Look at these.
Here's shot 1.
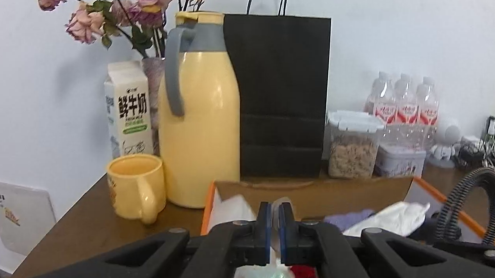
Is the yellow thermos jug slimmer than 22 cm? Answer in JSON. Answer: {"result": true}
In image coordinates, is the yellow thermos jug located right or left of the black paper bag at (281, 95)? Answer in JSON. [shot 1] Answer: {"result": "left"}
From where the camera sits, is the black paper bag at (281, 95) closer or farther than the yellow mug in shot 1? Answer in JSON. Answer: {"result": "farther"}
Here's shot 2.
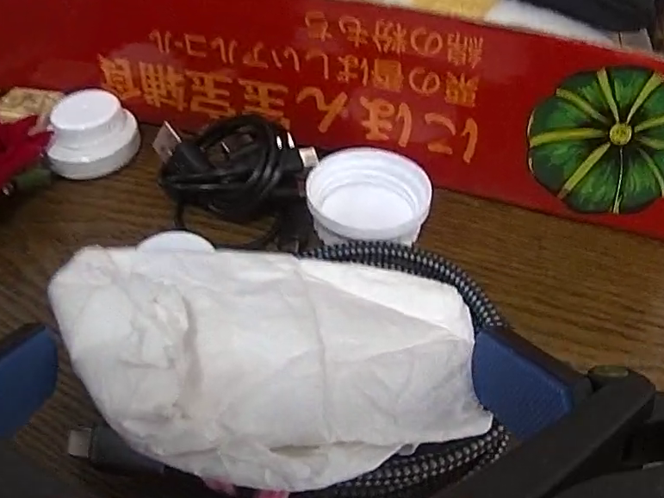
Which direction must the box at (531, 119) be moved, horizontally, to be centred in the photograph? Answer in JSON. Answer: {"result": "left"}
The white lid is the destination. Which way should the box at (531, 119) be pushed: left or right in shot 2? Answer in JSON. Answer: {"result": "left"}
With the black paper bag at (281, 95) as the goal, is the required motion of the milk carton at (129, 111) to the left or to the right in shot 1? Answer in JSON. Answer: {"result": "right"}
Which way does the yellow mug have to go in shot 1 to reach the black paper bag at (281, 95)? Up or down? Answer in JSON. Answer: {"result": "up"}
